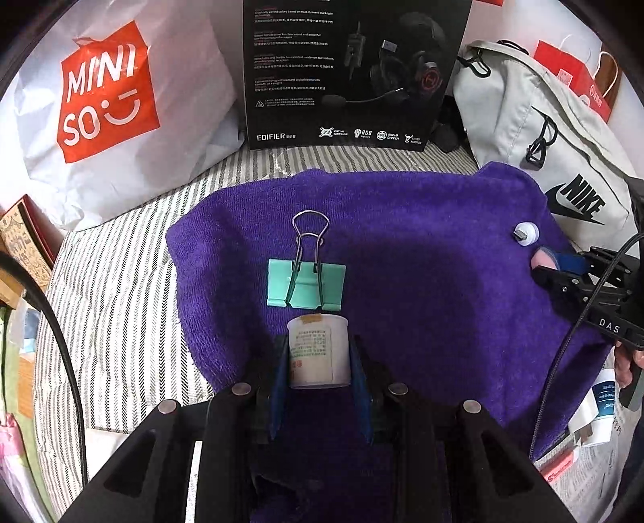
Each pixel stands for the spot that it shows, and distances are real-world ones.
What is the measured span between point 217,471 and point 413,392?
0.063m

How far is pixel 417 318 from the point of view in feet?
0.462

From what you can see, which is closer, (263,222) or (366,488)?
(366,488)

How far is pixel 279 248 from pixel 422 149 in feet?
0.774

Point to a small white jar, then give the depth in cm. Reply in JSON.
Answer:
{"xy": [319, 350], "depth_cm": 10.1}

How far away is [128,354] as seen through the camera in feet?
0.390

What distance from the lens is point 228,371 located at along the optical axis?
91 mm

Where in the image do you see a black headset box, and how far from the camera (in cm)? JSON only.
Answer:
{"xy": [354, 73], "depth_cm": 16.8}

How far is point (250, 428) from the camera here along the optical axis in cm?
6.2

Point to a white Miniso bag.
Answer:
[113, 105]

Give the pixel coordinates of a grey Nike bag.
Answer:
(556, 153)

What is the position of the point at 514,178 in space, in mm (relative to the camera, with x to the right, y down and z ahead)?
(219, -113, 193)

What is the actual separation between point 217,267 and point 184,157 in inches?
4.97

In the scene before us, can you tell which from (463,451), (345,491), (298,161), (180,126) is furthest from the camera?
(298,161)

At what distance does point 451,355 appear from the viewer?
129 mm

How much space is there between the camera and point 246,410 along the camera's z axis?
6.8cm

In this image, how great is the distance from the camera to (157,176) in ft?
0.528

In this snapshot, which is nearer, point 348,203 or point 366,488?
point 366,488

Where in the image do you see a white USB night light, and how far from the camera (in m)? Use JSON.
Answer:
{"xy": [526, 234], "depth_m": 0.174}

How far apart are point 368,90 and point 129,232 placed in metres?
0.259

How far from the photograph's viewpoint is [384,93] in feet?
0.621

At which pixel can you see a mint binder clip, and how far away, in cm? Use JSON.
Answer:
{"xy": [306, 288], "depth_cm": 13.2}

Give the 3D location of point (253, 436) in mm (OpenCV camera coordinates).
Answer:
(-19, 46, 61)
